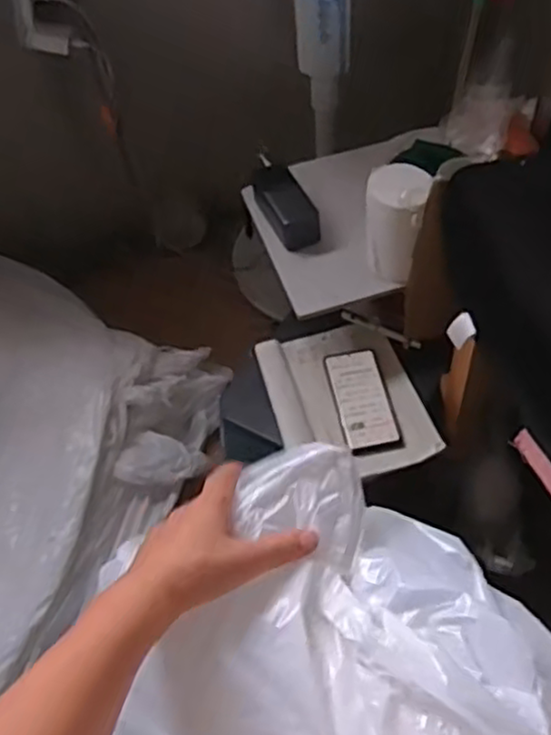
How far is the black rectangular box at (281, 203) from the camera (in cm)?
102.5
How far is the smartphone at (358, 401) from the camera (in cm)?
98.4
